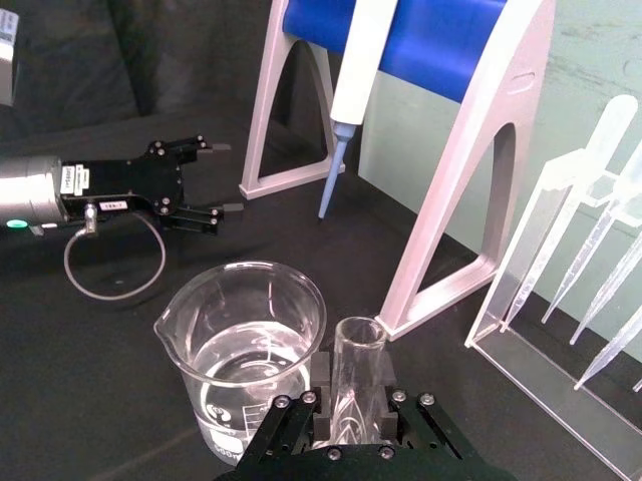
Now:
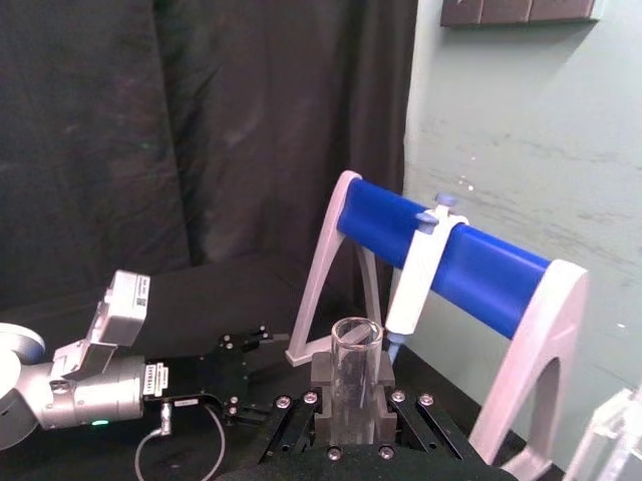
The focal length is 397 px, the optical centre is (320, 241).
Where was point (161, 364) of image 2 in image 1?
[80, 166]
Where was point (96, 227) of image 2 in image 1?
hidden
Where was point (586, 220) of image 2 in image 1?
[569, 37]
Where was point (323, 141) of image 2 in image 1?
out of view
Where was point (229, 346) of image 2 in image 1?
[160, 152]
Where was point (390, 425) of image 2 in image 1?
on the gripper
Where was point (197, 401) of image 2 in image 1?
[125, 204]
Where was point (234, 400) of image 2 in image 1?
[165, 201]
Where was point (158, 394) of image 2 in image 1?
[79, 193]
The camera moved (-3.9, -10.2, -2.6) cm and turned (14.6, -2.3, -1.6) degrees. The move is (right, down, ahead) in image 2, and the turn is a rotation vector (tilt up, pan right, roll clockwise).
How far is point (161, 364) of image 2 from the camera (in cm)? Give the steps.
Match in image 1: (80, 166)
Lens distortion: small
Corrected for the turn = (80, 166) rotated by (-14.6, 2.3, 1.6) degrees = (106, 262)
Shift in y = 262 - 364 = -102 px
Pixels from centre = 262 - 241 = 21 px
Depth = (focal length · move down - pixels from centre · move ahead) / shift = (397 · (-10.2) - 21 · (-2.6)) / (-102) = (-4049.4 - (-54.6)) / (-102) = -3994.8 / (-102) = 39.2 cm
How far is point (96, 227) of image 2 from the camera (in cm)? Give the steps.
Match in image 1: hidden, so can't triangulate
Estimated depth ≈ 68.0 cm
